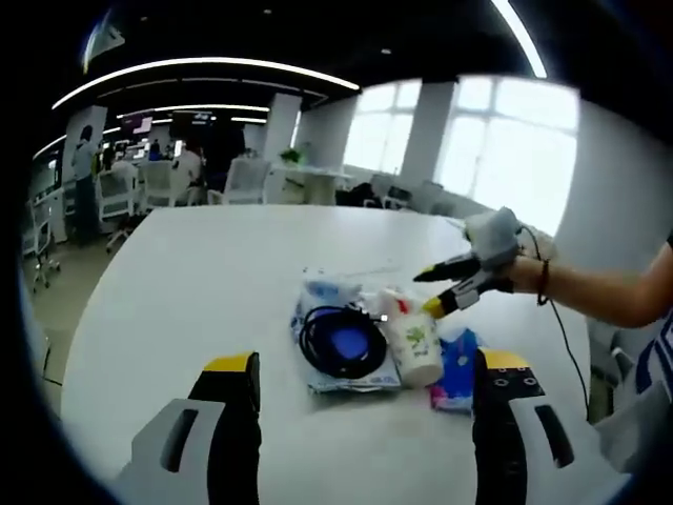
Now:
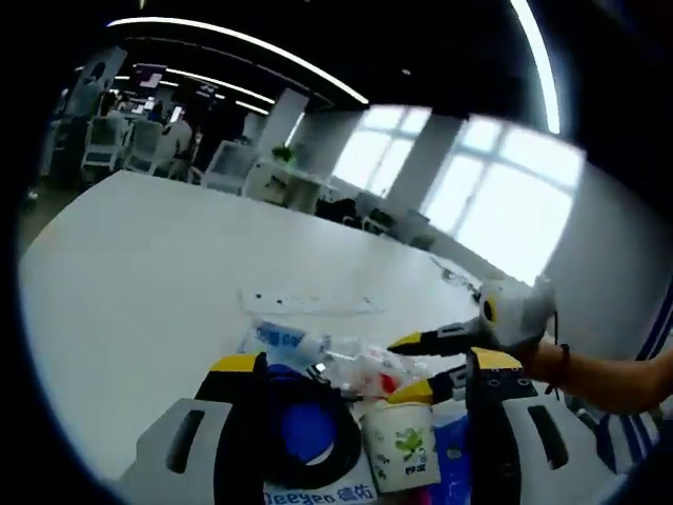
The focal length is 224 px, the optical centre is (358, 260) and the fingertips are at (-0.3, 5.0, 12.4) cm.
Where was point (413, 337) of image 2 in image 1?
[429, 268]
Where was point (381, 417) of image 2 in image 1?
[396, 322]
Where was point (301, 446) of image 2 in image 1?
[344, 353]
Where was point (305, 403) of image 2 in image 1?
[345, 327]
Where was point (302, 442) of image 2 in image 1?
[344, 351]
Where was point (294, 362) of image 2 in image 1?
[336, 303]
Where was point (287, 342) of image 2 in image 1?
[330, 292]
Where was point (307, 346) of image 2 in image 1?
[345, 292]
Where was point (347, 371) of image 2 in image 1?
[373, 303]
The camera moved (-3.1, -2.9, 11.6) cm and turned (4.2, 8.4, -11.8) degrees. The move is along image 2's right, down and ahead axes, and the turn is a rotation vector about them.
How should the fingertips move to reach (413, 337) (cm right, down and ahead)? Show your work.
Match in image 1: (429, 268)
Lens distortion: too large to triangulate
Depth ~ 27.0 cm
Right of the camera ~ 7.1 cm
Down from the camera ~ 9.9 cm
From the fingertips = (right, down, depth) - fingertips = (7.1, 9.9, 27.0) - (-0.3, 5.0, 12.4) = (7.4, 4.9, 14.6) cm
Between the fingers? no
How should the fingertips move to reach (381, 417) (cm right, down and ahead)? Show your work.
Match in image 1: (396, 322)
Lens distortion: too large to triangulate
Depth ~ 16.0 cm
Right of the camera ~ 2.0 cm
Down from the camera ~ 13.7 cm
From the fingertips = (right, down, depth) - fingertips = (2.0, 13.7, 16.0) - (-0.3, 5.0, 12.4) = (2.3, 8.7, 3.6) cm
Between the fingers? no
